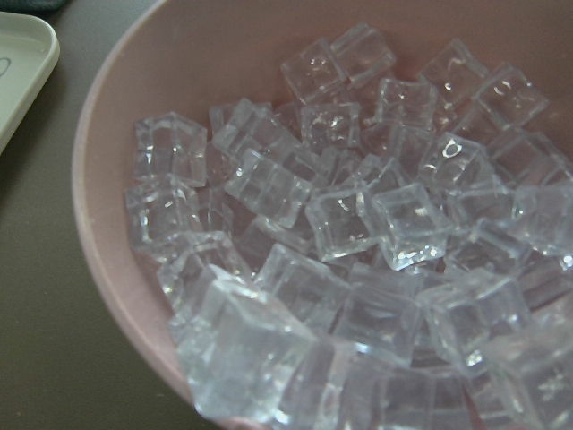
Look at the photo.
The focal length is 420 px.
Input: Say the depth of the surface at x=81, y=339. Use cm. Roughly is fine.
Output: I'd estimate 20 cm.
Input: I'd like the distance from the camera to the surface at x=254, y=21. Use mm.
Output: About 183 mm from the camera.
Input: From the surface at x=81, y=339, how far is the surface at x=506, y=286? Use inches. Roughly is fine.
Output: Looks like 7 in.
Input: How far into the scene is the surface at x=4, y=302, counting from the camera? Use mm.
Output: Roughly 206 mm from the viewpoint.
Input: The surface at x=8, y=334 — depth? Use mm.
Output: Its depth is about 199 mm.
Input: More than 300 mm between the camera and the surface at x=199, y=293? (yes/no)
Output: no
